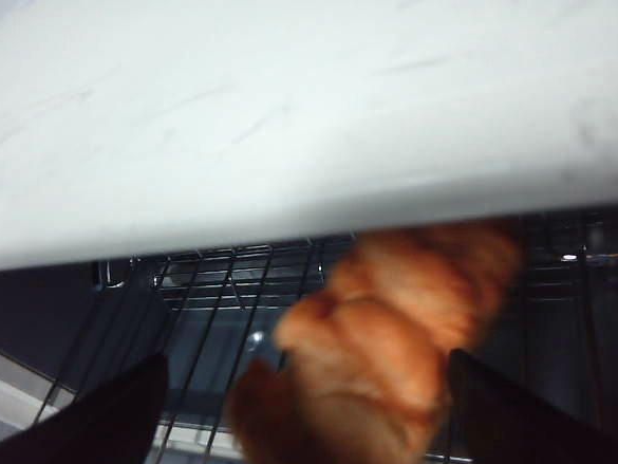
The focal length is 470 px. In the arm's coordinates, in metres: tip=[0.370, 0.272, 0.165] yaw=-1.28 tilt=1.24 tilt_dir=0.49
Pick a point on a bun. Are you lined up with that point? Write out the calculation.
Bun: pixel (384, 358)
Spot straight below the gripper: (333, 389)
Gap right in the image ≈ 0.015 m
Gap up in the image ≈ 0.005 m
Image right, in the arm's axes = (cos(yaw), sin(yaw)) = (cos(-1.28), sin(-1.28)) = (0.287, -0.958)
Image up, in the arm's axes = (-sin(yaw), cos(yaw)) = (0.958, 0.287)
Move = gap right · image right + gap up · image up = 0.015 · (0.287, -0.958) + 0.005 · (0.958, 0.287) = (0.009, -0.013) m
Target = tip + move = (0.370, 0.272) + (0.009, -0.013) = (0.379, 0.259) m
Distance to move = √(0.009² + (-0.013)²) = 0.016 m
Lined up (within 0.02 m)? 0.016 < 0.02, so yes
